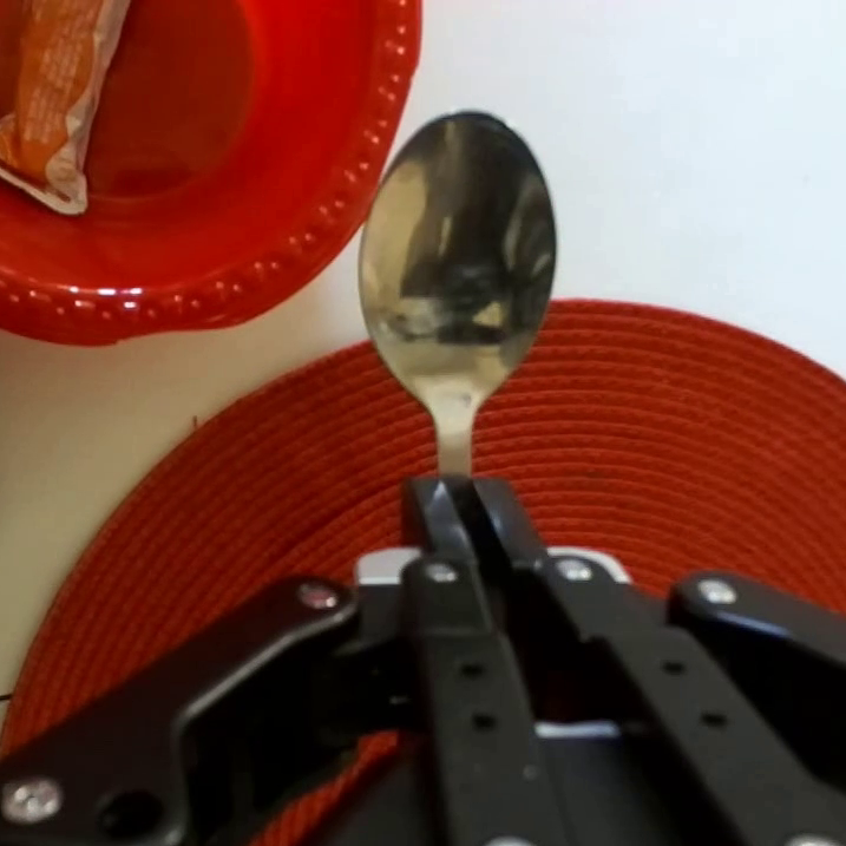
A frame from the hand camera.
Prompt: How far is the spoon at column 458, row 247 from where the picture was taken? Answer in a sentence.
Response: In camera coordinates, the spoon at column 458, row 247 has a depth of 16.5cm.

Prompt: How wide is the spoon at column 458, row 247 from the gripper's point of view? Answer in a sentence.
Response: The breadth of the spoon at column 458, row 247 is about 3.8cm.

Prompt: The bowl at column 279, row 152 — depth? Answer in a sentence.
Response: In this image, the depth of the bowl at column 279, row 152 is roughly 23.5cm.

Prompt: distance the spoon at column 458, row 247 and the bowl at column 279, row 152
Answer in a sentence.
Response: The vector from the spoon at column 458, row 247 to the bowl at column 279, row 152 has a length of 8.8cm.

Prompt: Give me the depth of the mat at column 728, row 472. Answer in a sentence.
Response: Seen from the camera, the mat at column 728, row 472 lies at a depth of 28.6cm.

